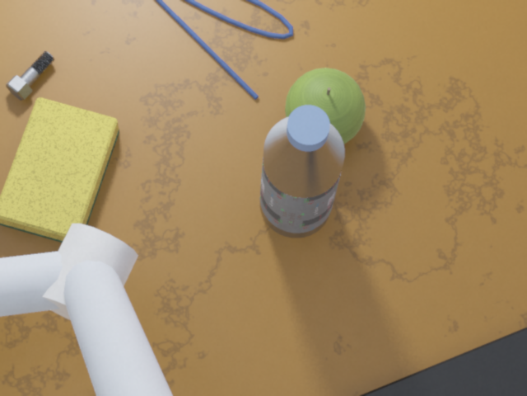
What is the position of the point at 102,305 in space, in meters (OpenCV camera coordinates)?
(-0.107, 0.071, 0.822)

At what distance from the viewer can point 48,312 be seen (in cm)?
100.3

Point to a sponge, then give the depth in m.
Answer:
(57,169), 1.015 m

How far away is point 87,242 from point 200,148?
0.19 metres

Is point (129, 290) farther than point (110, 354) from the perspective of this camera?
Yes

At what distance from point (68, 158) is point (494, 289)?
0.37m

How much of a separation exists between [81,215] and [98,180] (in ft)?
0.12

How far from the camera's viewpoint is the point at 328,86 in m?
1.01

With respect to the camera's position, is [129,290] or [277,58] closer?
[129,290]

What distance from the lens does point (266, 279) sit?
3.336ft

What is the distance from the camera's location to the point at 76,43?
1.08m

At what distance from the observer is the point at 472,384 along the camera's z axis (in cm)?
98.2

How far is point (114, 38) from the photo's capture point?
1081 millimetres

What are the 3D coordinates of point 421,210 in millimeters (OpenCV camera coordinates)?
(132, 11, 1039)

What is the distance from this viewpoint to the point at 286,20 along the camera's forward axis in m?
1.09

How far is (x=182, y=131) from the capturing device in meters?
1.06

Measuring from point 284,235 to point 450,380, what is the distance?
0.585 feet

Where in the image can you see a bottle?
(300, 172)

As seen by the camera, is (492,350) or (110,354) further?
(492,350)
